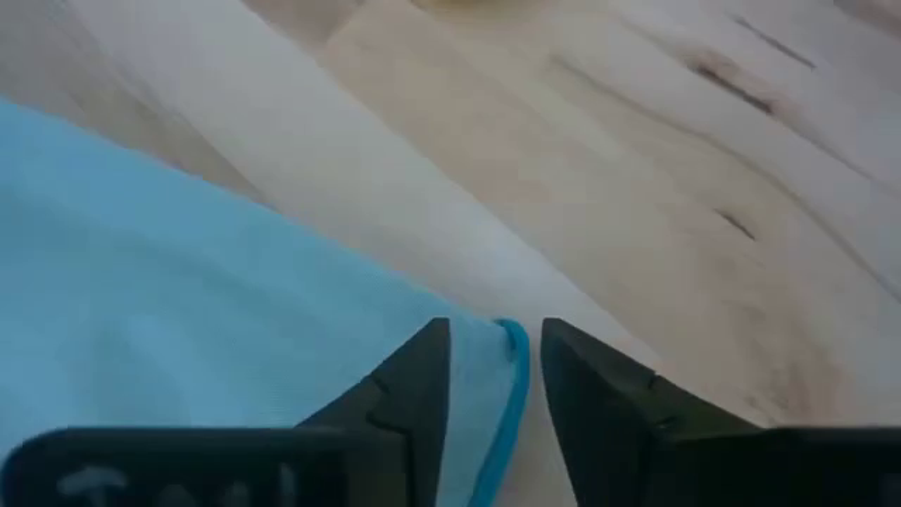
What is the Euclidean distance from the gripper fingertips to the light blue towel at x=194, y=317, in metres? Answer in a sentence.
The straight-line distance between the gripper tips and the light blue towel at x=194, y=317 is 0.088 meters.

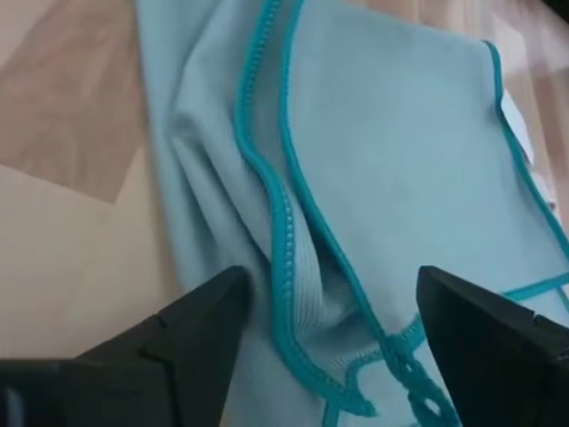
What is the Euclidean distance from the gripper fingertips to the light blue microfiber towel at x=345, y=176, in metres? Answer in a sentence.
The straight-line distance between the gripper tips and the light blue microfiber towel at x=345, y=176 is 0.070 meters.

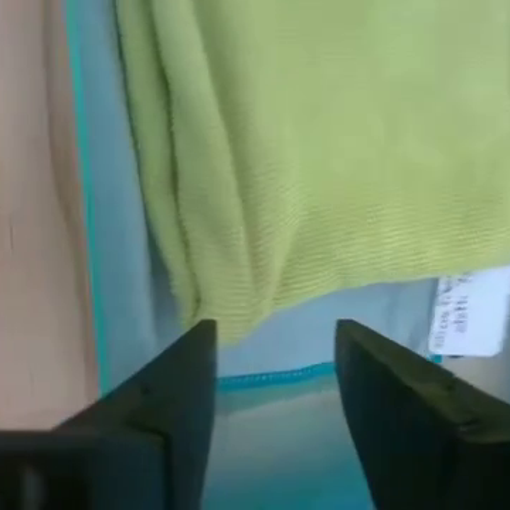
What is the Euclidean distance from the gripper fingertips to the small white tag at x=475, y=295, in metres? Answer in a sentence.
The straight-line distance between the gripper tips and the small white tag at x=475, y=295 is 0.161 meters.

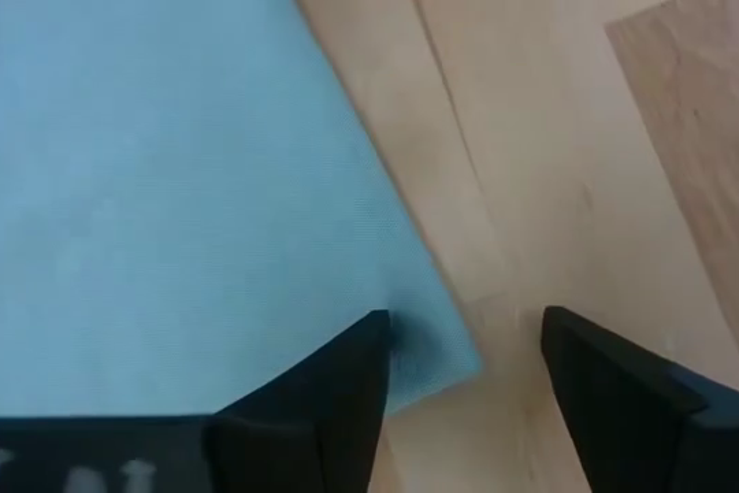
What is the Euclidean distance from the gripper fingertips to the light blue microfiber towel at x=199, y=237, in metres? Answer in a sentence.
The straight-line distance between the gripper tips and the light blue microfiber towel at x=199, y=237 is 0.071 meters.

